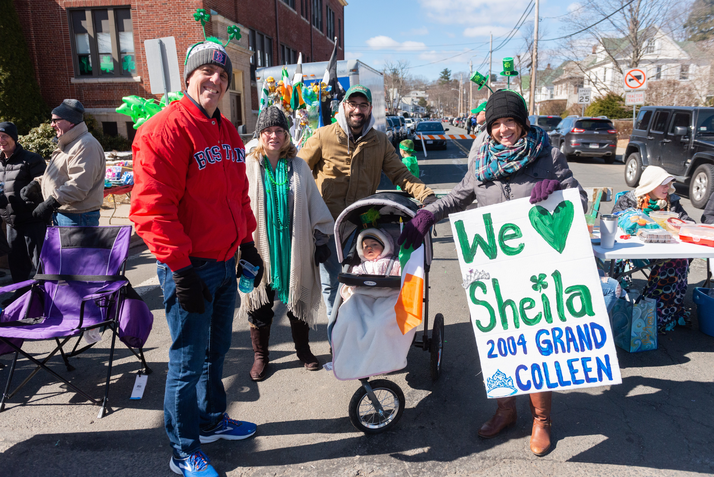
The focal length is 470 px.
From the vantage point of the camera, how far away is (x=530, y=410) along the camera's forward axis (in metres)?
3.20

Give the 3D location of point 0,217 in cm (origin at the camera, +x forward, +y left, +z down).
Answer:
(538, 408, -24)

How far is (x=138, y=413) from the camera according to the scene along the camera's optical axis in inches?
128

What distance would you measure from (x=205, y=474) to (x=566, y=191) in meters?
2.52

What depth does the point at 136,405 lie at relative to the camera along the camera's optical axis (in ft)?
11.0

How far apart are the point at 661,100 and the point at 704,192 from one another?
20752mm

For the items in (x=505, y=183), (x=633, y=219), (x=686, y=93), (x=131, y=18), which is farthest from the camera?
(x=686, y=93)

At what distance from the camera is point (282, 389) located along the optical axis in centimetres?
354

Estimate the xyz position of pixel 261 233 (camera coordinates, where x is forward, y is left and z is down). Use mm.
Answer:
(3479, 705, -41)

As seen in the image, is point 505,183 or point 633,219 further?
point 633,219

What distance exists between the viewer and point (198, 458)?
2.56 metres

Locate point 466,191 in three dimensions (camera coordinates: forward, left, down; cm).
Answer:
(304, -71, -30)

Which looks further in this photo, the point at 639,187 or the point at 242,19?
the point at 242,19

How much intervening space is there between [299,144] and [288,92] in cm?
102

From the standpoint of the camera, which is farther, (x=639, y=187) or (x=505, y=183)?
(x=639, y=187)

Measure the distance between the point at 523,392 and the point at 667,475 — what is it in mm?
878

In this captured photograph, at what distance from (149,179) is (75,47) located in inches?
743

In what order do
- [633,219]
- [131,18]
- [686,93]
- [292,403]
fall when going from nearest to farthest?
[292,403]
[633,219]
[131,18]
[686,93]

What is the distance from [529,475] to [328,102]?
7.68m

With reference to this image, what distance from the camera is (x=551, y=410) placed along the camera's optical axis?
323cm

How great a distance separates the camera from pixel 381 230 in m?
3.39

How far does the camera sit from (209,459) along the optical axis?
2791mm

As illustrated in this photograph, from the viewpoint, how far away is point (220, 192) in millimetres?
2428
